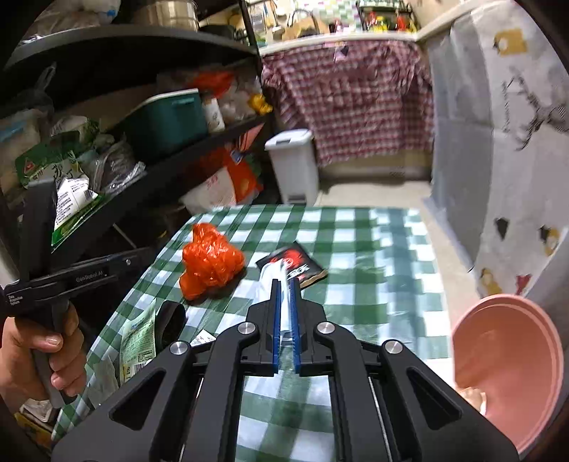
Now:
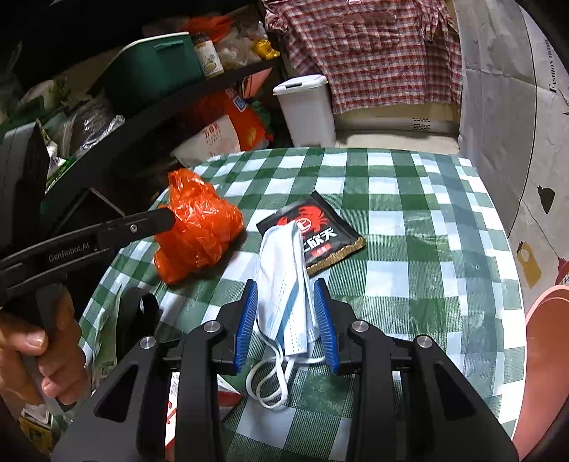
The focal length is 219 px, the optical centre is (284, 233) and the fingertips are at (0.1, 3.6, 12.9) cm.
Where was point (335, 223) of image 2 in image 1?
[309, 261]
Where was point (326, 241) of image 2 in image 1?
[302, 272]
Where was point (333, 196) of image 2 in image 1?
[309, 243]
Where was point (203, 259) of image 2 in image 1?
[215, 281]
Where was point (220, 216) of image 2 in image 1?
[229, 253]
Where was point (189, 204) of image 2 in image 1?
[209, 243]
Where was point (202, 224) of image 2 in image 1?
[217, 256]
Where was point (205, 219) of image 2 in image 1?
[219, 254]
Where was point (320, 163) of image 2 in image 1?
[301, 219]
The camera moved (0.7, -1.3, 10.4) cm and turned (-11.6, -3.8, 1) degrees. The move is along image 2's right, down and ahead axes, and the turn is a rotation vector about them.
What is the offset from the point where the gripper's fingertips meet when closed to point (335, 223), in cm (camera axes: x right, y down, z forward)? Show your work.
Match in image 1: (309, 261)
Lens distortion: too large to triangulate
Depth ≈ 18.9 cm
Right of the camera = (x - centre x) * depth / focal length = (335 - 284) * 18.9 / 219 = 4.4 cm
Down from the camera = (y - centre y) * depth / focal length = (223 - 233) * 18.9 / 219 = -0.9 cm
From the fingertips = (right, down, depth) - fingertips = (4.4, -0.9, 18.9) - (0.1, 3.6, 12.9) = (4.3, -4.5, 6.0) cm
Between the fingers? no
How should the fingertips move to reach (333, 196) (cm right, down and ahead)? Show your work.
Match in image 1: (309, 243)
Lens distortion: too large to triangulate
Depth ≈ 22.3 cm
Right of the camera ≈ 5.2 cm
Down from the camera ≈ -3.8 cm
From the fingertips = (right, down, depth) - fingertips = (5.2, -3.8, 22.3) - (0.1, 3.6, 12.9) = (5.1, -7.4, 9.4) cm
Between the fingers? no
